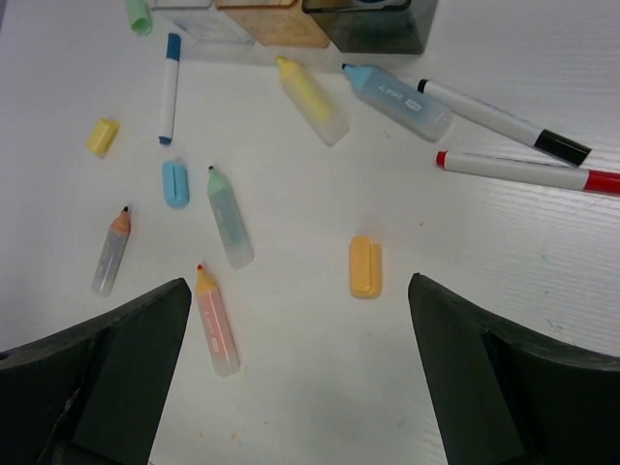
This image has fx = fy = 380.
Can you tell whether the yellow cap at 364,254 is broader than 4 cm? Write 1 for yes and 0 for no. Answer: 0
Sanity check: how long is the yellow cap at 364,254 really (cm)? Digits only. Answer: 4.6
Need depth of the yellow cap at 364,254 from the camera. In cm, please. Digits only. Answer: 28.6
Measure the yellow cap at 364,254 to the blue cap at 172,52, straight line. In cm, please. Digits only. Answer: 30.8
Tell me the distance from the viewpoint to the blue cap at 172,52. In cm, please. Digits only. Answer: 40.8
